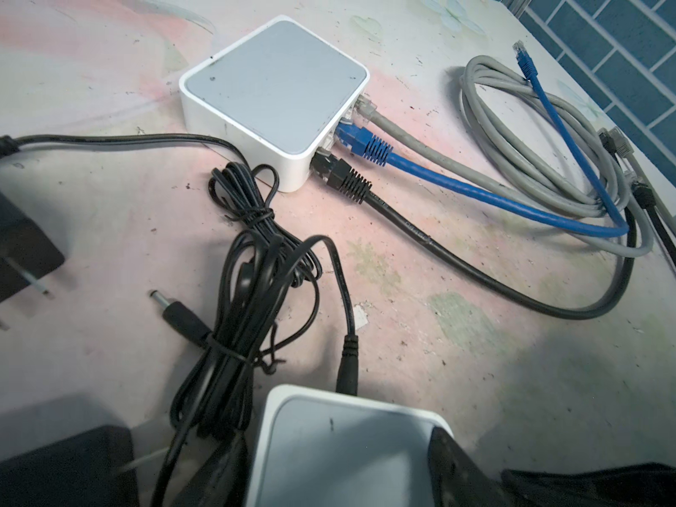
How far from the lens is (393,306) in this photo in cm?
14.6

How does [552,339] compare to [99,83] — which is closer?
[99,83]

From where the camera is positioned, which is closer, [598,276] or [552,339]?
[552,339]

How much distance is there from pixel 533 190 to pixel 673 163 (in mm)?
414

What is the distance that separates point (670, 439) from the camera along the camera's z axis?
0.561ft

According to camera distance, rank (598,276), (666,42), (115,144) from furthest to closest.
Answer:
(666,42) → (598,276) → (115,144)

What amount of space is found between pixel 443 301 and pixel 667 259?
306mm

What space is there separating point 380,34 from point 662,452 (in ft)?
1.228

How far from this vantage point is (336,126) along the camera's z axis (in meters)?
0.170

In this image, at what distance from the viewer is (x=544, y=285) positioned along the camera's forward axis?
0.199 metres

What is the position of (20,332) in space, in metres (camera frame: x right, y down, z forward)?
(-0.104, 0.024, 0.090)

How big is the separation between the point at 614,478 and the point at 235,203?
199 millimetres

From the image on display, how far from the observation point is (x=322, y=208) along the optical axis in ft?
0.530

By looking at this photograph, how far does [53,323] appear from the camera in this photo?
95 millimetres

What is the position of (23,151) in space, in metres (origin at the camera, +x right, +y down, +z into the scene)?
(-0.130, -0.039, 0.120)

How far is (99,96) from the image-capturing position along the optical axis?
0.484 ft

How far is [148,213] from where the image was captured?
0.126 metres

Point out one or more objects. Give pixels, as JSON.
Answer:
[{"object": "seated barrel jack", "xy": [347, 368]}]
